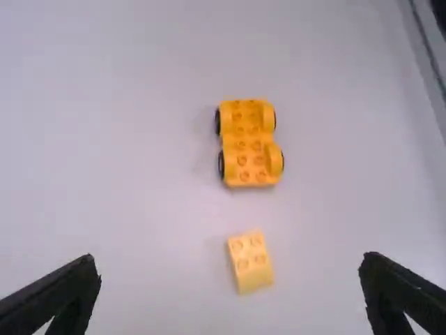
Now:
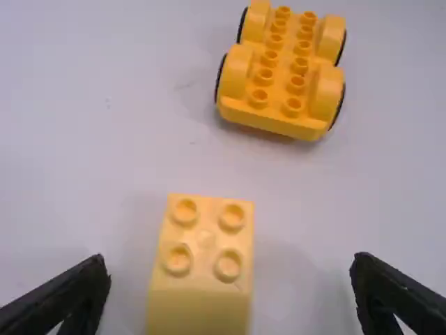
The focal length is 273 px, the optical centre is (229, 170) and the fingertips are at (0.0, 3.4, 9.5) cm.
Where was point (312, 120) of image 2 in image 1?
[271, 178]
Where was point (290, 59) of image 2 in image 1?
[251, 142]
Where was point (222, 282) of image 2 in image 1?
[260, 265]
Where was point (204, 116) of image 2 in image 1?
[213, 182]
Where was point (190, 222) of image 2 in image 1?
[240, 248]
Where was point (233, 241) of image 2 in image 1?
[259, 249]
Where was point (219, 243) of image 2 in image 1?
[254, 252]
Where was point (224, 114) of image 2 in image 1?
[229, 185]
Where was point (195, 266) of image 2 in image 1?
[249, 263]
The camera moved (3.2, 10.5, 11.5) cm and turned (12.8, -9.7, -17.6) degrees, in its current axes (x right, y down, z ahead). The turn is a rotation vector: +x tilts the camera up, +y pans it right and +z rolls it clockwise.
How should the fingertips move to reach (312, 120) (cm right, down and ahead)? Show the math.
Same point in image 1: (271, 178)
Lens distortion: small
With the camera's turn undone = (271, 178) rotated by (-12.8, 9.7, 17.6) degrees = (307, 262)
Shift in y = 262 - 120 = 142 px
Pixels from centre = 262 - 170 = 92 px
Depth = (focal length · move down - pixels from centre · move ahead) / shift = (273 · 10.5 - 92 · 11.5) / 142 = (2866.5 - 1058) / 142 = 1808.5 / 142 = 12.7 cm
Right of the camera = (x - centre x) · depth / focal length = (312 - 229) · 12.7 / 273 = 3.9 cm
Down from the camera = (y - centre y) · depth / focal length = (120 - 170) · 12.7 / 273 = -2.3 cm
From the fingertips = (right, down, depth) - fingertips = (3.9, -2.3, 12.7) - (0.0, 3.4, 9.5) = (3.9, -5.7, 3.2) cm
Would closing now pinch that exact spot? no
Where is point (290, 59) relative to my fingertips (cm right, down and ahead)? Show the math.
Same point in image 1: (251, 142)
Lens distortion: small
With the camera's turn undone = (251, 142) rotated by (-12.8, 9.7, 17.6) degrees = (297, 218)
Shift in y = 218 - 59 = 159 px
Pixels from centre = 218 - 170 = 48 px
Depth = (focal length · move down - pixels from centre · move ahead) / shift = (273 · 10.5 - 48 · 11.5) / 159 = (2866.5 - 552) / 159 = 2314.5 / 159 = 14.6 cm
Right of the camera = (x - centre x) · depth / focal length = (290 - 229) · 14.6 / 273 = 3.3 cm
Down from the camera = (y - centre y) · depth / focal length = (59 - 170) · 14.6 / 273 = -5.9 cm
From the fingertips = (right, down, depth) - fingertips = (3.3, -5.9, 14.6) - (0.0, 3.4, 9.5) = (3.3, -9.3, 5.1) cm
Would closing now pinch that exact spot? no
